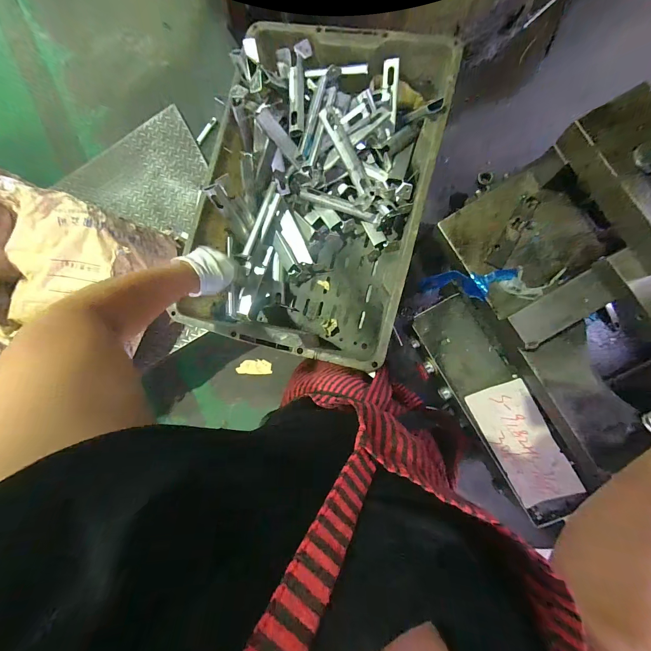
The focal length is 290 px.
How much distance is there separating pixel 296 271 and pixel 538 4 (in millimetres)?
1654

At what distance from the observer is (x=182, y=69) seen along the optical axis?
4.853 ft

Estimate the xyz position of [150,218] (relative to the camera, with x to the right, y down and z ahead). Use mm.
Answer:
(-675, -412, 1125)

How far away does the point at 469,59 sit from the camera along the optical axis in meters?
1.290

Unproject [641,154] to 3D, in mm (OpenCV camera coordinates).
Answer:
(345, -188, 320)

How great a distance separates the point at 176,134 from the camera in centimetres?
114.4

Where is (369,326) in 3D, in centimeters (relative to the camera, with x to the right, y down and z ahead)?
(9.2, 0.1, 61.1)

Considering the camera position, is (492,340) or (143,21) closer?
(492,340)

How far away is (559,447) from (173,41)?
2252 millimetres

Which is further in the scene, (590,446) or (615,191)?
(590,446)

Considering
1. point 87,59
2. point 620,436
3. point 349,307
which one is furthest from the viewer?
point 87,59

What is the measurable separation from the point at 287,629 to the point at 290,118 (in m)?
0.673

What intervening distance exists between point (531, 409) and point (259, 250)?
0.581 m

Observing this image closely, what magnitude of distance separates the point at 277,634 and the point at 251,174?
25.73 inches

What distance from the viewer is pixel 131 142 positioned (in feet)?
3.816

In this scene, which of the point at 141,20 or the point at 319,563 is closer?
the point at 319,563

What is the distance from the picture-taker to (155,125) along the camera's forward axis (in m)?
1.168

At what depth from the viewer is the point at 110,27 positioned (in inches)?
61.12

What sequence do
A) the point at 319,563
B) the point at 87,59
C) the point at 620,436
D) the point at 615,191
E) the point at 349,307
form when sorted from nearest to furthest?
1. the point at 319,563
2. the point at 615,191
3. the point at 620,436
4. the point at 349,307
5. the point at 87,59

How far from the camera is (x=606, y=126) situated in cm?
33.3

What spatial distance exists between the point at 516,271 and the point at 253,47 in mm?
567

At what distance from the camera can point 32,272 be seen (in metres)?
0.858

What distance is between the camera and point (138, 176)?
3.795 feet
